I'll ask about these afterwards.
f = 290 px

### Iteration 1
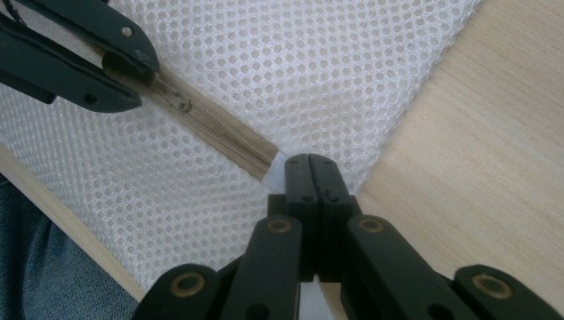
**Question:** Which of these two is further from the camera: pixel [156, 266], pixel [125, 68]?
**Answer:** pixel [156, 266]

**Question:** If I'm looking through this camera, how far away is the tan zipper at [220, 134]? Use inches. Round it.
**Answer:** around 4 inches

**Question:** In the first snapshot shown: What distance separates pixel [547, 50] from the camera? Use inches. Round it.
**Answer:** around 4 inches

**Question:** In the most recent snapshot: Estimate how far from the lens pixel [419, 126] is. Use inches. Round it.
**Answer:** around 4 inches


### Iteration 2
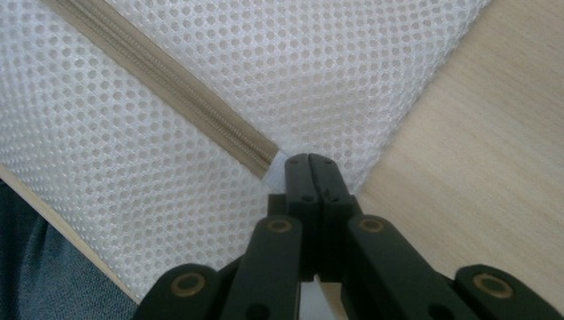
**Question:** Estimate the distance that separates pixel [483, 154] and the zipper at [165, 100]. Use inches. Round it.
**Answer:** around 5 inches

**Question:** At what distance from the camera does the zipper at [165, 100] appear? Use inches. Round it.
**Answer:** around 4 inches

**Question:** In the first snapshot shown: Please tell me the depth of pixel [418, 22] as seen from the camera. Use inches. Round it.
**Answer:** around 4 inches


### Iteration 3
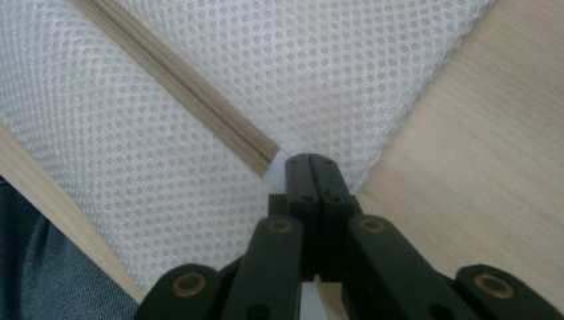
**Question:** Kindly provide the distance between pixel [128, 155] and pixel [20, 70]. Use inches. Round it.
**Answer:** around 2 inches

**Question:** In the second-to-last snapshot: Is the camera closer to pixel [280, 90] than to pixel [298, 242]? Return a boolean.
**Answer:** false

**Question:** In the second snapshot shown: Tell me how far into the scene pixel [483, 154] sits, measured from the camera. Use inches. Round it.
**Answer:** around 4 inches

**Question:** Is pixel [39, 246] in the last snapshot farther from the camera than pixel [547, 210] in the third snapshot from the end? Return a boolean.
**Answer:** true

